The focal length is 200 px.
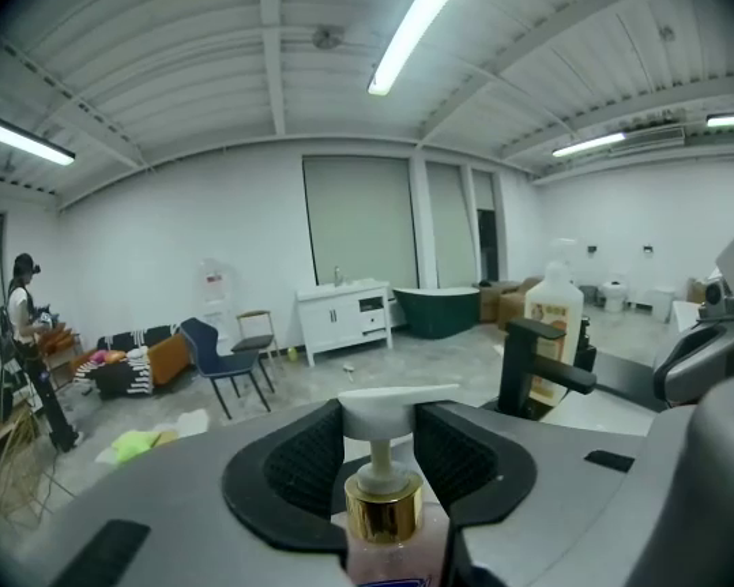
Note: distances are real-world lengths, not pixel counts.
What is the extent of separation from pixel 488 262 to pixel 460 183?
1.60m

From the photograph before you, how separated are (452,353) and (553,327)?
2.08 meters

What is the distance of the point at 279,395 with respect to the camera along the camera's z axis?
5.481 feet

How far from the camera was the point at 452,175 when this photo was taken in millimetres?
3155

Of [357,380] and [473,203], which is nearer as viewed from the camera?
[357,380]

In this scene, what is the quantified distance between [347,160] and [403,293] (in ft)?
6.71

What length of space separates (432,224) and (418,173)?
0.81m

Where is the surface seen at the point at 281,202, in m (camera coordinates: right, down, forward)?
(-1.074, -1.143, 2.388)

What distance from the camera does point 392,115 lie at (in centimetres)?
220.3

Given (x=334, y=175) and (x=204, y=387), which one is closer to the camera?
(x=204, y=387)

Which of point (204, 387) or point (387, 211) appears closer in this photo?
point (204, 387)

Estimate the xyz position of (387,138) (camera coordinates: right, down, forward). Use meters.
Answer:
(0.260, -2.139, 2.468)

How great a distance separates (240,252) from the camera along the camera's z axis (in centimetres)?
229.1

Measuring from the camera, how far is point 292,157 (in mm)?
2358

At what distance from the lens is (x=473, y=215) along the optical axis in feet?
10.58

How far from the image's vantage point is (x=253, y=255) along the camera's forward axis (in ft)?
7.70

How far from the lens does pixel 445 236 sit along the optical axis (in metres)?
3.21
